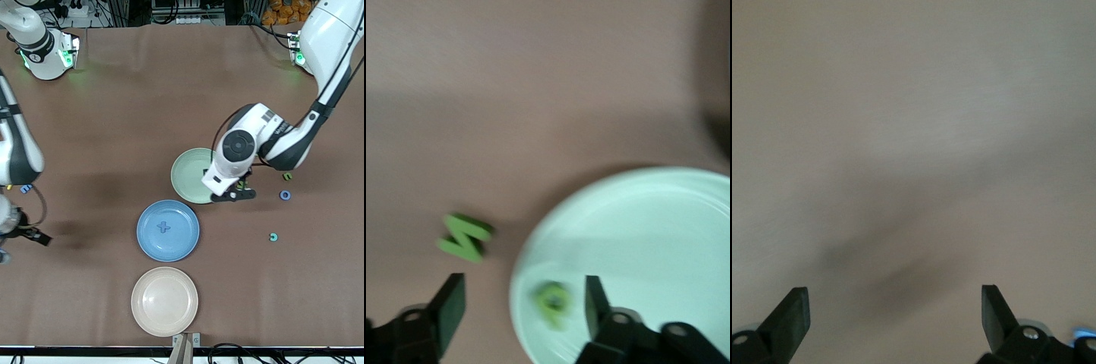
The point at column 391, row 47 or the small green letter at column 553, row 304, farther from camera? The small green letter at column 553, row 304.
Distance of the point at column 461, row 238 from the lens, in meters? Approximately 0.211 metres.
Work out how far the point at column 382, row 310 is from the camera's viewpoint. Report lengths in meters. Approximately 0.241 metres.
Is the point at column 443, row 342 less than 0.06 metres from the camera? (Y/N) N.
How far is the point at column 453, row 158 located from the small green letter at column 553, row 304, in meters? Approximately 0.131 metres.
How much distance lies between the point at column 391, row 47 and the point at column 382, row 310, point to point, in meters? Approximately 0.205 metres.
